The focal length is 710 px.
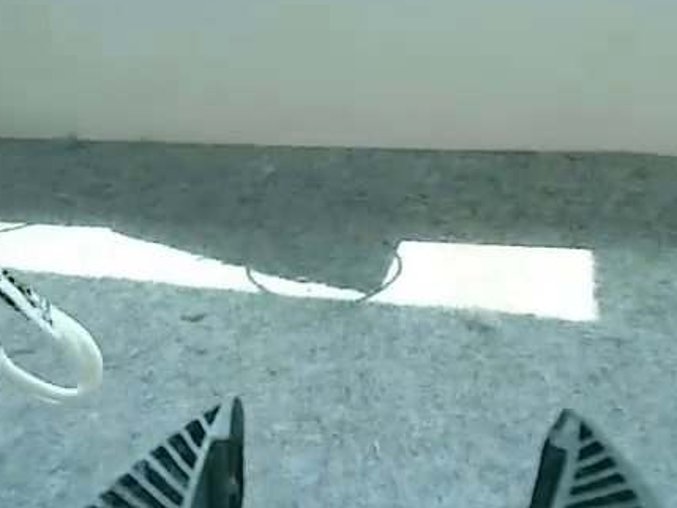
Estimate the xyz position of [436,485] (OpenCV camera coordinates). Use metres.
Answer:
(0.043, 0.103, 0.316)

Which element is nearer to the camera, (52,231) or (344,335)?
(344,335)

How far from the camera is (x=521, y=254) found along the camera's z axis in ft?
1.432

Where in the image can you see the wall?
(406, 14)

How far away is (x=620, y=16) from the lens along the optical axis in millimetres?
459

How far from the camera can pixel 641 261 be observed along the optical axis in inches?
16.88

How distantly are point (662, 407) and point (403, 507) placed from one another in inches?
5.38

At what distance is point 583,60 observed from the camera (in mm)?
479

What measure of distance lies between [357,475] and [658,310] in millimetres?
195

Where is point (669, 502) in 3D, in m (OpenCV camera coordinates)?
(0.141, 0.106, 0.308)

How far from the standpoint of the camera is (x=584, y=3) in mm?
456

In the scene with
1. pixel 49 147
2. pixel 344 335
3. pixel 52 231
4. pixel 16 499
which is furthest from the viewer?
pixel 49 147

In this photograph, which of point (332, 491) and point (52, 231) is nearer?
point (332, 491)

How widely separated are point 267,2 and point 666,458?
0.355 m

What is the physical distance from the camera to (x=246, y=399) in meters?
0.355

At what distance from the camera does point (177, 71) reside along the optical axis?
51.4 cm

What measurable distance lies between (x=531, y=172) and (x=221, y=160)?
221 mm

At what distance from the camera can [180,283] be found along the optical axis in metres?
0.425
